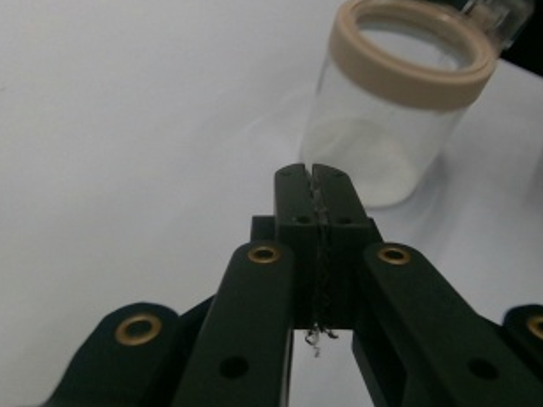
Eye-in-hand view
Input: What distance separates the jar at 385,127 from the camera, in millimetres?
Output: about 186 millimetres
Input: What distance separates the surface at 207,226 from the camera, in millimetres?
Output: about 212 millimetres
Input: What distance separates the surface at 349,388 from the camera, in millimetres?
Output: about 168 millimetres
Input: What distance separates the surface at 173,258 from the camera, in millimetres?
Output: about 197 millimetres
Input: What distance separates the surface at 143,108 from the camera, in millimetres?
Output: about 265 millimetres
